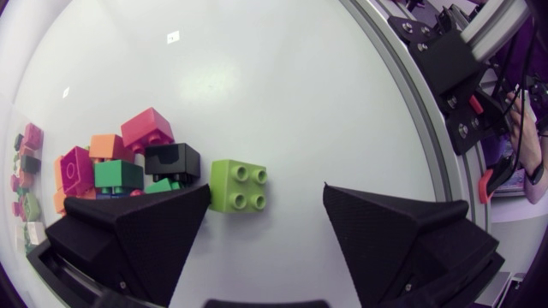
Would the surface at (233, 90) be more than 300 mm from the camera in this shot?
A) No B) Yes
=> A) No
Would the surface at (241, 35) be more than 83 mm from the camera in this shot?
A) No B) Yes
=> B) Yes
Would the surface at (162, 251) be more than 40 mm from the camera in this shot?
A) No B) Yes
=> B) Yes
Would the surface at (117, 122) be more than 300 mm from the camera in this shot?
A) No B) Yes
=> A) No
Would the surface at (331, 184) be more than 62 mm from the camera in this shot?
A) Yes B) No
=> A) Yes
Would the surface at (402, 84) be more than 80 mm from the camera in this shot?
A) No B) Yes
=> B) Yes
